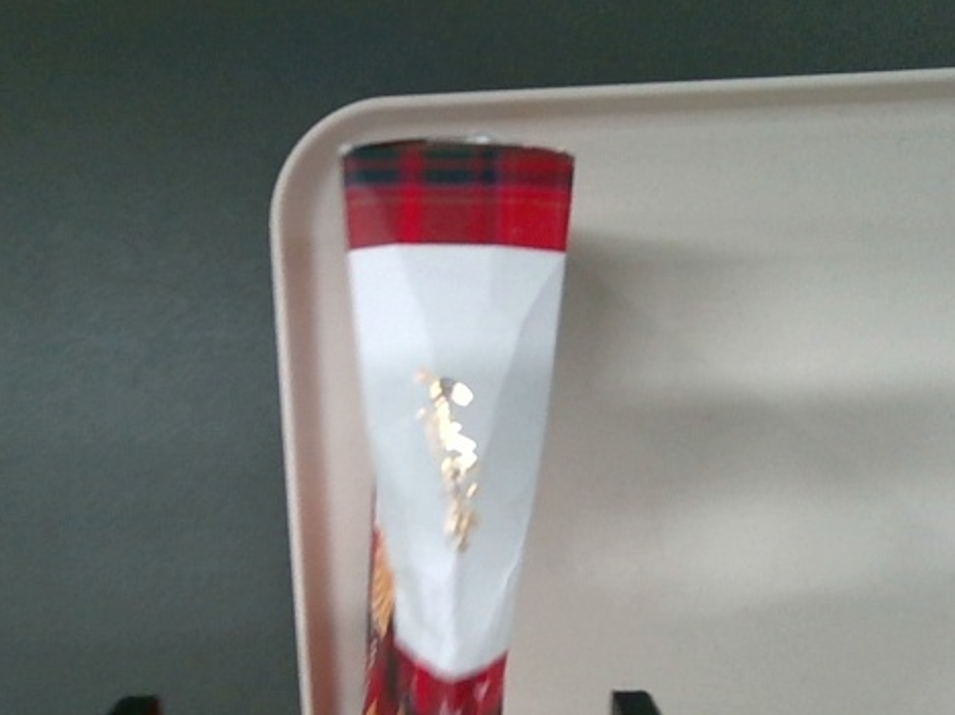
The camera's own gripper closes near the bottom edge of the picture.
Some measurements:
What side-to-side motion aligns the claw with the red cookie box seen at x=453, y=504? Right: 1.4 centimeters
